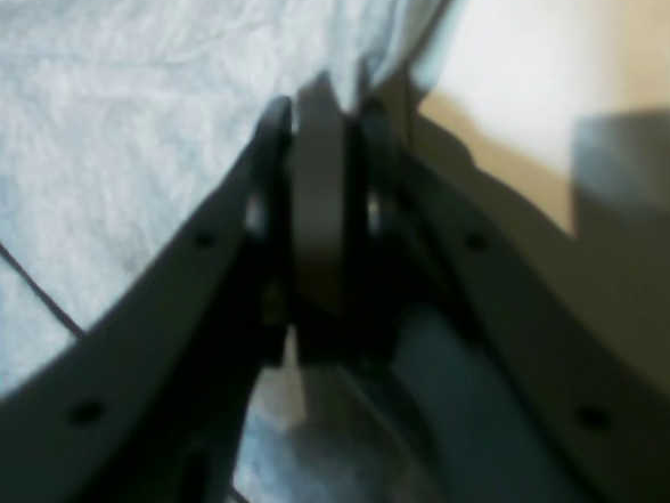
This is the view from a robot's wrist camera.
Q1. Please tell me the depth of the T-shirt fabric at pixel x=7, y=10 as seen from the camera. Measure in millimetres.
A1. Maybe 142 millimetres.

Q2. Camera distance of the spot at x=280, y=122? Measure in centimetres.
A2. Around 10 centimetres.

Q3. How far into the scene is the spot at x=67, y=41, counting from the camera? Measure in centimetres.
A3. Around 14 centimetres.

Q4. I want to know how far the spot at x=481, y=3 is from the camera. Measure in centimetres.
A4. Estimated at 11 centimetres.

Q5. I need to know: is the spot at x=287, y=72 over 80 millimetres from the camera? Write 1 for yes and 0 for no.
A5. 1

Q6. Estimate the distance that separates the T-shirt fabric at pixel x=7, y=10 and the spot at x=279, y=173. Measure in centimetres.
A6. Estimated: 9 centimetres.

